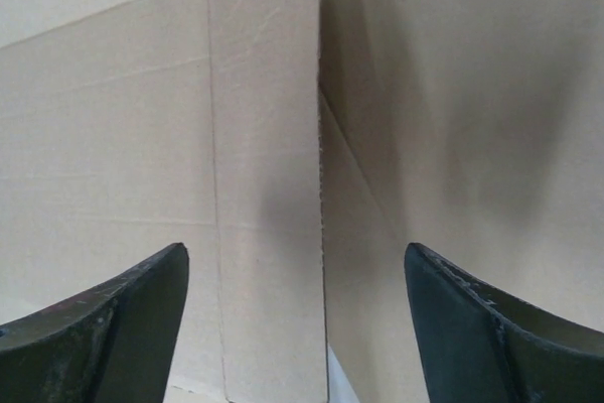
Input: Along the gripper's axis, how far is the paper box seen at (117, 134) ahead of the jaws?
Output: approximately 85mm
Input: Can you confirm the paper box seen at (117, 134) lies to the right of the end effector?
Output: no
